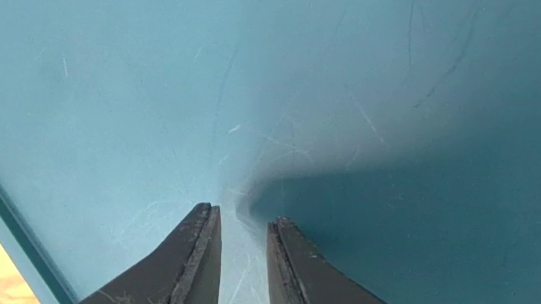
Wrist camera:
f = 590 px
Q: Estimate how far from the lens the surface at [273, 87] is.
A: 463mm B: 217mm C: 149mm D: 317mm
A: C
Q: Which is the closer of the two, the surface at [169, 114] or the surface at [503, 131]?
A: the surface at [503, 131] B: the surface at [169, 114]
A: A
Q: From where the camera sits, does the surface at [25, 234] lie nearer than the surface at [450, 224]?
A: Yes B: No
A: B
